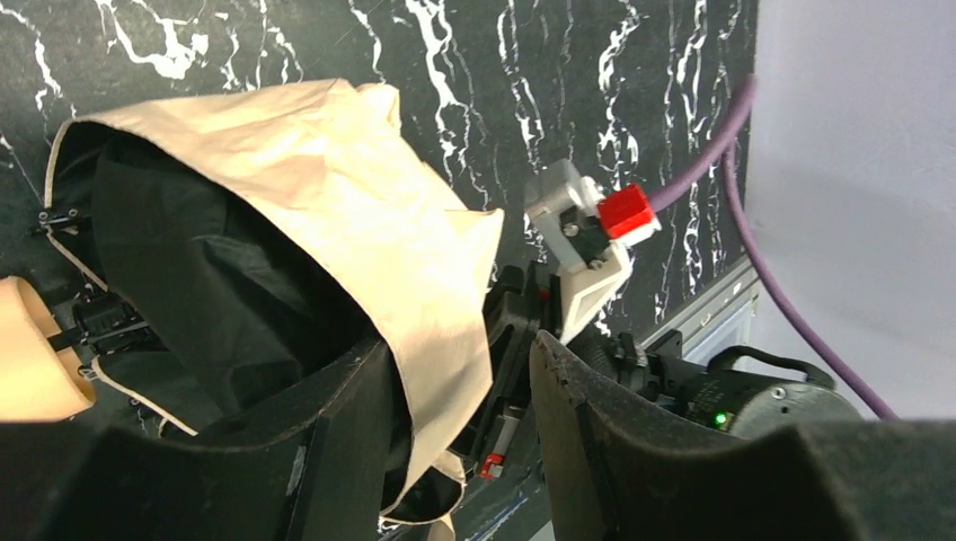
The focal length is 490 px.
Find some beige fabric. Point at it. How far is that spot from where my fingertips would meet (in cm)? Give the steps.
Where the fingertips would meet: at (461, 333), depth ≈ 14.9 cm
Beige fabric: at (300, 145), depth ≈ 13.8 cm
Forward = object depth - fingertip depth = 13.8 - 14.9 = -1.1 cm
Right of the fingertips ≈ -4.6 cm
Down from the fingertips ≈ -5.4 cm
Straight-line distance = √(forward² + right² + down²) = √((-1.1)² + (-4.6)² + (-5.4)²) = 7.2 cm
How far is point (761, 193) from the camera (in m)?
0.58
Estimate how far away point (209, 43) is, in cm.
20.5
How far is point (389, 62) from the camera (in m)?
0.26
